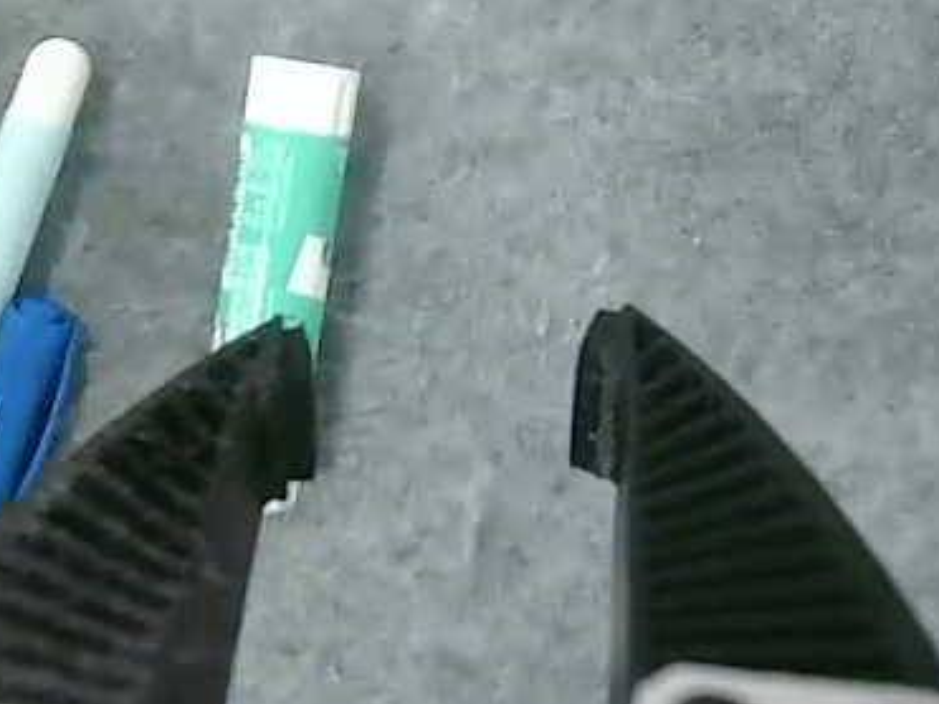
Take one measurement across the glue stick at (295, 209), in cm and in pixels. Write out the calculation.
Actual size ~ 1.8 cm
Opposite edges: (234, 200), (337, 216)
Apparent size = sqrt((337 - 234)**2 + (216 - 200)**2) = 104 px
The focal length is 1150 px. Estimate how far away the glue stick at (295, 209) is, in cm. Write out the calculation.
Depth = focal length * actual size / apparent size = 1150 * 1.8 / 104 = 19.9 cm
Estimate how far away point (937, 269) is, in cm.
22.0
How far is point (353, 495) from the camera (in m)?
0.222
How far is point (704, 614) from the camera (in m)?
0.088
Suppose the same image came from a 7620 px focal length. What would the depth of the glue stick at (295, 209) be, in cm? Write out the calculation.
Depth = focal length * actual size / apparent size = 7620 * 1.8 / 104 = 131.9 cm
